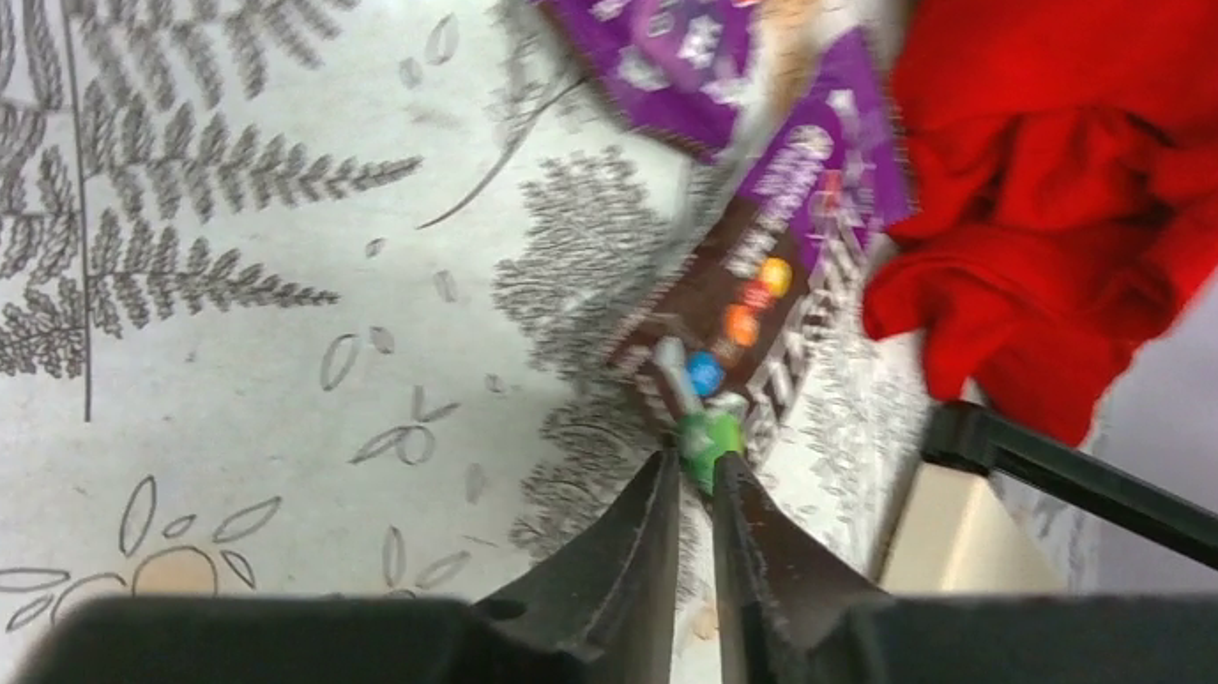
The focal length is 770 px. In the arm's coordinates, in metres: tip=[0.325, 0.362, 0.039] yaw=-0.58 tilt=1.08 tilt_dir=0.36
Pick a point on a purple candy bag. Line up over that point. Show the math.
Purple candy bag: at (646, 2)
Spot straight below the gripper: (595, 449)
Offset right in the image ≈ -0.002 m
Offset up in the image ≈ 0.089 m
Image right, in the arm's axes = (cos(yaw), sin(yaw)) = (cos(-0.58), sin(-0.58)) = (0.836, -0.548)
Image up, in the arm's axes = (-sin(yaw), cos(yaw)) = (0.548, 0.836)
Move = offset right × image right + offset up × image up = -0.002 × (0.836, -0.548) + 0.089 × (0.548, 0.836) = (0.047, 0.075) m
New position = tip + move = (0.325, 0.362) + (0.047, 0.075) = (0.372, 0.437) m
Length of the move = √(0.047² + 0.075²) = 0.089 m
Lined up already (within 0.02 m)? 0.089 ≥ 0.02, so no
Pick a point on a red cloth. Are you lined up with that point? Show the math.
Red cloth: at (1105, 75)
Spot straight below the gripper: (595, 449)
Offset right in the image ≈ 0.119 m
Offset up in the image ≈ 0.091 m
Image right, in the arm's axes = (cos(yaw), sin(yaw)) = (cos(-0.58), sin(-0.58)) = (0.836, -0.548)
Image up, in the arm's axes = (-sin(yaw), cos(yaw)) = (0.548, 0.836)
Move = offset right × image right + offset up × image up = 0.119 × (0.836, -0.548) + 0.091 × (0.548, 0.836) = (0.149, 0.011) m
New position = tip + move = (0.325, 0.362) + (0.149, 0.011) = (0.474, 0.373) m
Length of the move = √(0.149² + 0.011²) = 0.149 m
Lined up (within 0.02 m)? 0.149 ≥ 0.02, so no
